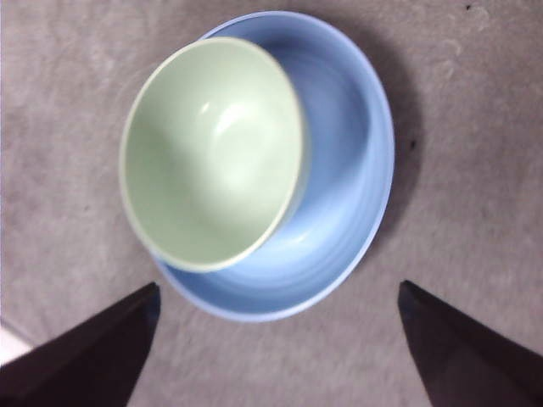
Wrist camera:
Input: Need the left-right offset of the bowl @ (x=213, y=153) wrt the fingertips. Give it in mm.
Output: left 50 millimetres
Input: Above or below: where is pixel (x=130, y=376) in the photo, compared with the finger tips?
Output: below
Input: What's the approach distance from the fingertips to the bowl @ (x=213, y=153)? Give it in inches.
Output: 7.1 inches
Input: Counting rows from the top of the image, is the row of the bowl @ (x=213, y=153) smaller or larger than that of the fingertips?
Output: smaller
